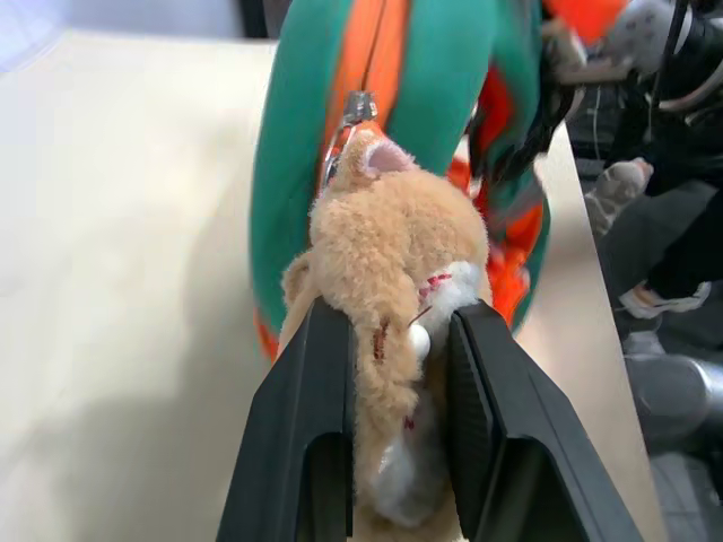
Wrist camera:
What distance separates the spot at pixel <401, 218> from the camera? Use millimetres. 86 millimetres
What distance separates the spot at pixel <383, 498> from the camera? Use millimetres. 73 millimetres
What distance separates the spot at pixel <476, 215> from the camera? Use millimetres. 93 millimetres
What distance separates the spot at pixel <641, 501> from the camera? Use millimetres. 279 millimetres
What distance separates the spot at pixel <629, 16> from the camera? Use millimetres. 286 millimetres
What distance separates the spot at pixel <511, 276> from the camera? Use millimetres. 303 millimetres
